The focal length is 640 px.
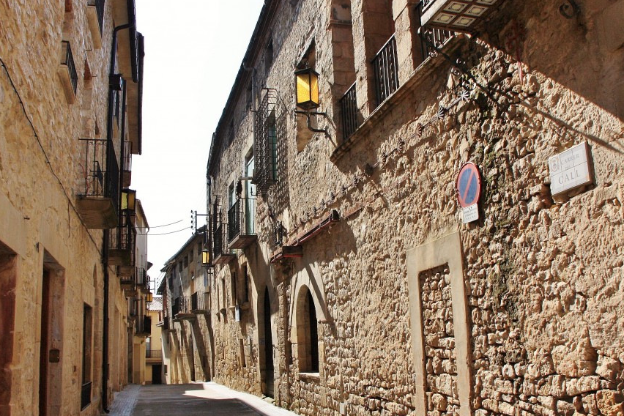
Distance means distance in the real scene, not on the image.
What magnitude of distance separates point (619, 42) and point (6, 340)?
14.7 feet

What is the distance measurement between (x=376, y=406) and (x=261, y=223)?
6.91 meters

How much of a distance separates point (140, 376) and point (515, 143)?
35.5m

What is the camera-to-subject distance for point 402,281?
686 cm

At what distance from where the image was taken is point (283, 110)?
1190 centimetres

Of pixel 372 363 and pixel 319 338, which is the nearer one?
pixel 372 363

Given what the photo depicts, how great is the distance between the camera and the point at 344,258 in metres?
8.59

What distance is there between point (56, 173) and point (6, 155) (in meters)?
2.01

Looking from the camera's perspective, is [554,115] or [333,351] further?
[333,351]

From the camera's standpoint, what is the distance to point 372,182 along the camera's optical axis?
25.2ft

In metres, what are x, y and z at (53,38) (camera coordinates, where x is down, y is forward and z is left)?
(-1.58, 5.98, 2.41)

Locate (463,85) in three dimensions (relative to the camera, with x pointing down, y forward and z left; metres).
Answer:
(-1.08, 5.61, -1.33)

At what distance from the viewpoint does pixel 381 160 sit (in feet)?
24.3

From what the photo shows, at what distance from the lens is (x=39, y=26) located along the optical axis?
212 inches

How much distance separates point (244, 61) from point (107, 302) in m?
6.28

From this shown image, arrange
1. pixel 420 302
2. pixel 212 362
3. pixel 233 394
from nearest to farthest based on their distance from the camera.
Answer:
pixel 420 302
pixel 233 394
pixel 212 362

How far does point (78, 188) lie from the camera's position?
7.80 meters

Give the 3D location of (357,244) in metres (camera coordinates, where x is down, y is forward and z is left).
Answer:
(0.48, 8.17, -0.59)

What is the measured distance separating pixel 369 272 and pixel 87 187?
12.4ft

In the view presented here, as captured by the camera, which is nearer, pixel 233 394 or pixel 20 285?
pixel 20 285

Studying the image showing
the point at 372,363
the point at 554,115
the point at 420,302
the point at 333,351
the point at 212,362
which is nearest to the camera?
the point at 554,115

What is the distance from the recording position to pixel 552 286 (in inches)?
174

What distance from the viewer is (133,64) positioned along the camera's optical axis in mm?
14336
